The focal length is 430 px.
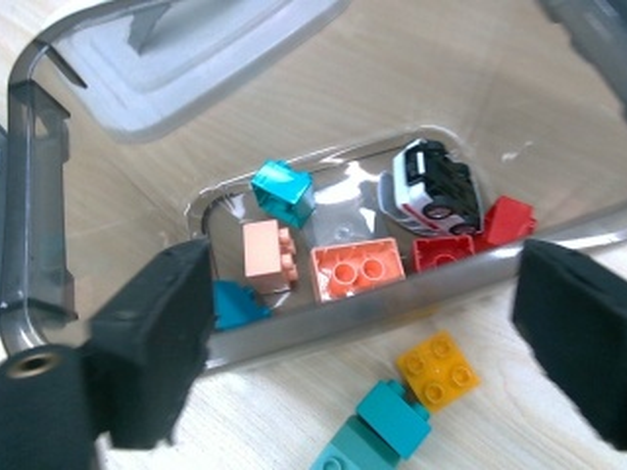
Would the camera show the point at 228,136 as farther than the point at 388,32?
Yes

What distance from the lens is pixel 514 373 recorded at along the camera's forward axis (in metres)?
0.228

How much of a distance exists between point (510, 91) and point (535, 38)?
0.034 meters

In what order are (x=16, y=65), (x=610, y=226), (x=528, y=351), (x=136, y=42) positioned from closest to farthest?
(x=610, y=226) → (x=16, y=65) → (x=136, y=42) → (x=528, y=351)

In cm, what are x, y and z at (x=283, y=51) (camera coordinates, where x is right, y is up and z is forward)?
(-1.6, 9.8, 22.7)

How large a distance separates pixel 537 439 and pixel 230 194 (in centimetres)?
23.0

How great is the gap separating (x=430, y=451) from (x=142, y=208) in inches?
8.26

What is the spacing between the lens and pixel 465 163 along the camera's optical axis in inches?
11.12

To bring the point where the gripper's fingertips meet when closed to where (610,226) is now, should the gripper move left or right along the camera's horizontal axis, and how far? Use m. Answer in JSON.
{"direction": "right", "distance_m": 0.075}

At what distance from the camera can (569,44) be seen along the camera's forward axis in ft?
0.586

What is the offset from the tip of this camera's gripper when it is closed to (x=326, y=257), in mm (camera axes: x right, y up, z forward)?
(-5, -6, 123)

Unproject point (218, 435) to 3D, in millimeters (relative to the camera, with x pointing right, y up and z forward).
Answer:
(-51, -108, 231)

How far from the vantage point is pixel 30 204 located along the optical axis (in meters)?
0.150

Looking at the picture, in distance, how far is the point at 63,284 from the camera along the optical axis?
0.498 feet

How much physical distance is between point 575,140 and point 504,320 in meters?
0.105

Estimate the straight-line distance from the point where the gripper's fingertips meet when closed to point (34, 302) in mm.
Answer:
103

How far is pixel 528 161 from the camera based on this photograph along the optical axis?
232 mm

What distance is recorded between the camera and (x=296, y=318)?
0.391 feet

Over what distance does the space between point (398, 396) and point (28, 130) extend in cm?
19.2

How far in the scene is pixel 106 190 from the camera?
21.0 centimetres

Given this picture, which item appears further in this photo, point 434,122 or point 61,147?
point 434,122

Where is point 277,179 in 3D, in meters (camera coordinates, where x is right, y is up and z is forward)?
(-0.021, 0.033, 0.254)

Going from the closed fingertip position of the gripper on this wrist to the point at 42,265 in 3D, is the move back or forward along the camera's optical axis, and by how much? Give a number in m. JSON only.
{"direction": "forward", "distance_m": 0.033}

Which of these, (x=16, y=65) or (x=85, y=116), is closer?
(x=16, y=65)

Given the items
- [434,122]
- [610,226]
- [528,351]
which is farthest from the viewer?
[434,122]

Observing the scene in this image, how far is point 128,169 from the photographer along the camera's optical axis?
23.9 cm

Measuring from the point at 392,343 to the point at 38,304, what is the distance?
0.567 ft
